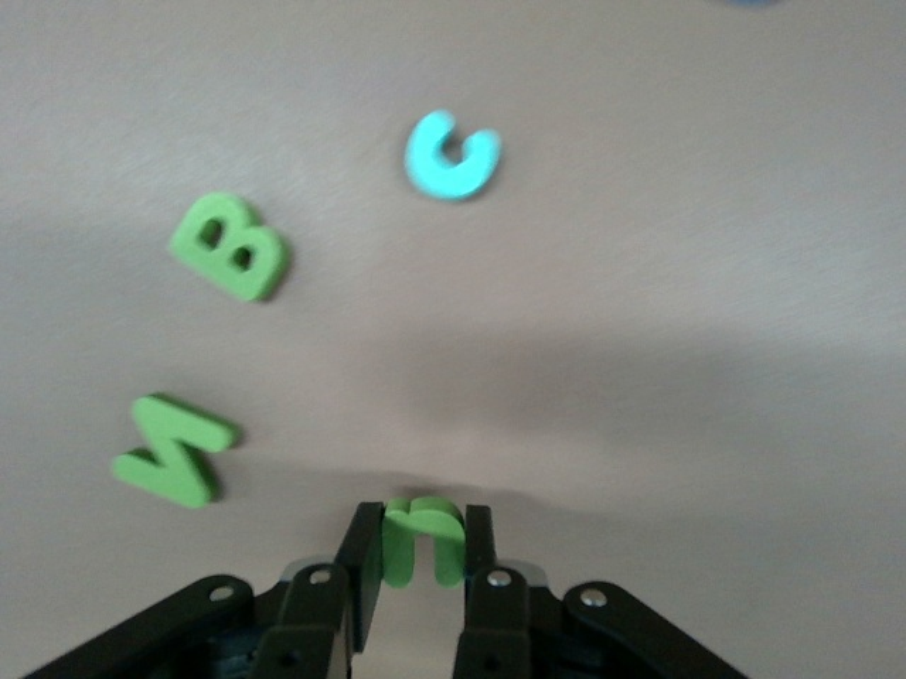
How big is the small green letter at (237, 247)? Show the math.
True span: about 3.3 cm
Edges: (186, 214), (281, 275)
Apparent span = sqrt((281 - 186)^2 + (275 - 214)^2) = 113 px
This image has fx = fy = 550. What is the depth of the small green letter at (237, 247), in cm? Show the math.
Distance = focal length * true span / apparent span = 550 * 3.3 / 113 = 16.1 cm
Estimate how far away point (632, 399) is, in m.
0.176
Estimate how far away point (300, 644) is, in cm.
8.9
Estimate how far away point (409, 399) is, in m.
0.177
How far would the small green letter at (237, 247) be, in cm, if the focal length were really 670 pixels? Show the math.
Distance = focal length * true span / apparent span = 670 * 3.3 / 113 = 19.6 cm
